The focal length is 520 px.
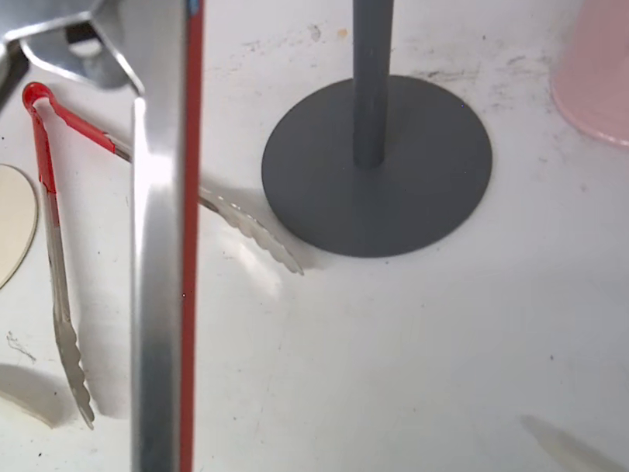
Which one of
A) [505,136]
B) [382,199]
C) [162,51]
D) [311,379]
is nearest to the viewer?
[162,51]

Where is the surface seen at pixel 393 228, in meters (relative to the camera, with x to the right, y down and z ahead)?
(0.042, -0.004, 0.344)

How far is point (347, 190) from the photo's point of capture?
360 millimetres

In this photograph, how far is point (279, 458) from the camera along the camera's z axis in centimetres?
28.0

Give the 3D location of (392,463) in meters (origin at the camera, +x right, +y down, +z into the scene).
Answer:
(0.035, 0.105, 0.279)

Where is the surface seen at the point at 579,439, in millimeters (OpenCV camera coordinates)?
(114, 88, 285)

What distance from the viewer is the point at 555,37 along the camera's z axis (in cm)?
41.8

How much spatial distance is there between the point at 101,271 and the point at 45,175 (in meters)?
0.100

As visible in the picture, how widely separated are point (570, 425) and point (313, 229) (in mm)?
156

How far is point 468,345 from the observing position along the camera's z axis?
309 mm

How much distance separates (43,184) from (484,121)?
315 mm

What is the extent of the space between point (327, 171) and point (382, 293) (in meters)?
0.088

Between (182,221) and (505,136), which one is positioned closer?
(182,221)

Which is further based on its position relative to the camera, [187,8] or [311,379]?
[311,379]

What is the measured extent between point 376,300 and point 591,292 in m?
0.103

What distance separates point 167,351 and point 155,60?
4.4 centimetres

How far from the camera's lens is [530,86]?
0.397m

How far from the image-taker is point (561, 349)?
1.008ft

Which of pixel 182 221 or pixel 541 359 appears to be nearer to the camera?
pixel 182 221

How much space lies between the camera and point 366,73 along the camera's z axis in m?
0.311

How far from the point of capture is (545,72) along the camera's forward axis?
403 millimetres

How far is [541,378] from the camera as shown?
30.0 centimetres

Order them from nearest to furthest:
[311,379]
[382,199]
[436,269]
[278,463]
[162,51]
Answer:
[162,51] → [278,463] → [311,379] → [436,269] → [382,199]
